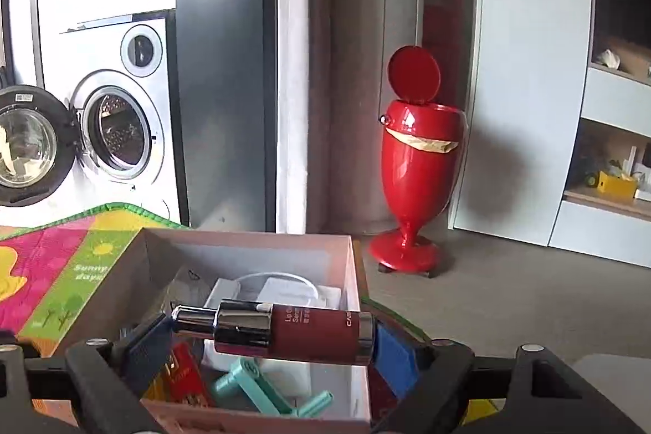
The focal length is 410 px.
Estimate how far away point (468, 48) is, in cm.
140.0
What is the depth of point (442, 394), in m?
0.070
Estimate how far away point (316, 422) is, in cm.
19.3
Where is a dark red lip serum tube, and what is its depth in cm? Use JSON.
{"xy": [240, 328], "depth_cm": 13.9}
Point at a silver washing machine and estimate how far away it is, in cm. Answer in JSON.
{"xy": [104, 143], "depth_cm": 163.0}
